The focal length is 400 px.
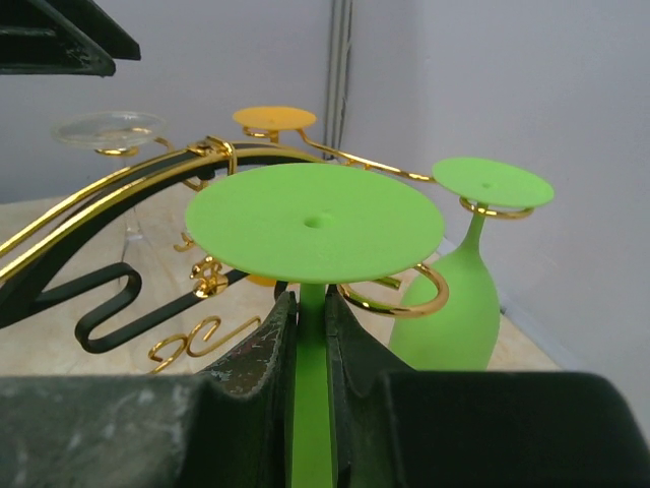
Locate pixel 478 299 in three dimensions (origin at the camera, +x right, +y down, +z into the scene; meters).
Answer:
(0.106, 0.036, 0.274)

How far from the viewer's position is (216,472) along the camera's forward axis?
43 mm

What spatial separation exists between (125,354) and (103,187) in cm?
33.0

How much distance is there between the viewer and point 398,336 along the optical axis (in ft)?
1.017

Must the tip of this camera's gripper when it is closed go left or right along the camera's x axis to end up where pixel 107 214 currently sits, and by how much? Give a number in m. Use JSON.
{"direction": "left", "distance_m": 0.088}

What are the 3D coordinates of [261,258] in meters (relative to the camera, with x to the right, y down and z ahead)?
(-0.016, 0.003, 0.102)

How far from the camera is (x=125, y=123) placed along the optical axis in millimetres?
278

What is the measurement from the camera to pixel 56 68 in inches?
10.19

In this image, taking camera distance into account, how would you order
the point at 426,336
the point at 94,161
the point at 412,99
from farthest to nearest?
the point at 94,161 > the point at 412,99 > the point at 426,336

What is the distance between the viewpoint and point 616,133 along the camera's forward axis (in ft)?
1.280

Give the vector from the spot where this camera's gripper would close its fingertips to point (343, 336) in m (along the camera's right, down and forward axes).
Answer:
(0.008, 0.002, -0.048)

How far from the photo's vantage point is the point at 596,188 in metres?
0.418

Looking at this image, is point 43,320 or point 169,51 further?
point 169,51

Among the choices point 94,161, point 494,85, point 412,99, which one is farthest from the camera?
point 94,161

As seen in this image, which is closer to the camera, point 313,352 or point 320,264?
point 320,264

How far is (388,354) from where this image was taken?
9.0 cm

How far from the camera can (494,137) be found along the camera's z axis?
0.531 metres

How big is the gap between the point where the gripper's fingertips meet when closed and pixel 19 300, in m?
0.115

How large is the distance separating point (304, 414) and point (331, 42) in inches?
32.57

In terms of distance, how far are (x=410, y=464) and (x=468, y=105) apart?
604 mm

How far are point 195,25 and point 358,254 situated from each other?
75.6 cm

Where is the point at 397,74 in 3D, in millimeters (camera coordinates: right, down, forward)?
(128, -303, 696)

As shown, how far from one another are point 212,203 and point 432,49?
0.595 m

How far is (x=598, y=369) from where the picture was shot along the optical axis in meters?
0.448

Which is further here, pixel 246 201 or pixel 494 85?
pixel 494 85

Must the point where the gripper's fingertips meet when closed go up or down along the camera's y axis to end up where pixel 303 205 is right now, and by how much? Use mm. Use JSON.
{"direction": "up", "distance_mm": 33}

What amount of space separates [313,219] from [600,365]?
1.558 feet
